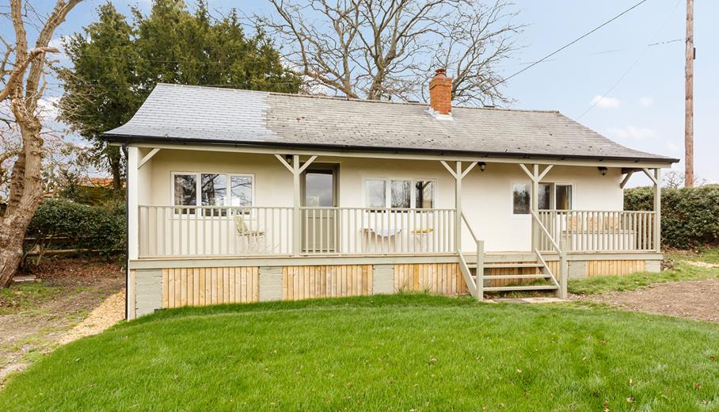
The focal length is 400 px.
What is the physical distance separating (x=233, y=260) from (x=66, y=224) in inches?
326

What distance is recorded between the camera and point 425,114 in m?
12.5

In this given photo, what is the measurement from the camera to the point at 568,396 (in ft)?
12.0

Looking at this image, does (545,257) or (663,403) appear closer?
(663,403)

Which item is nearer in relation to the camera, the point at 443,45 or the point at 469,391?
the point at 469,391

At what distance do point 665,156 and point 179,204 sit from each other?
12303mm

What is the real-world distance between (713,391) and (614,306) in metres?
4.29

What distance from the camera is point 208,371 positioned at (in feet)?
14.6

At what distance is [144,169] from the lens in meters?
8.57

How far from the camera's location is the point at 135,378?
4315mm

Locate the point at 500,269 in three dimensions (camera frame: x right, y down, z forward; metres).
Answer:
(3.43, 1.54, 9.68)

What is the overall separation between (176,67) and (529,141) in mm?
16483

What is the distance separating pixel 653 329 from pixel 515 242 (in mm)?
5489

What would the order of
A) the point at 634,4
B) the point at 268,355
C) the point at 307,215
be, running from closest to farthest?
the point at 268,355, the point at 307,215, the point at 634,4

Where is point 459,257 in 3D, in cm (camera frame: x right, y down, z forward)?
(229, 116, 912)

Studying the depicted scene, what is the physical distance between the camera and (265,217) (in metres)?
8.32

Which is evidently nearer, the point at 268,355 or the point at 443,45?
the point at 268,355

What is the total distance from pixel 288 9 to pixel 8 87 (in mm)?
14016

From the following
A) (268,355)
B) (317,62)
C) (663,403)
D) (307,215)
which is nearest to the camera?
(663,403)

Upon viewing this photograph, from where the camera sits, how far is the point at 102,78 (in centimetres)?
1804

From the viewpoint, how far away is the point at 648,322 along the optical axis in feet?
20.7

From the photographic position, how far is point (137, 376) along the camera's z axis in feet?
14.3

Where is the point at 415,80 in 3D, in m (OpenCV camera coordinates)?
(2.97, -6.65, 21.12)
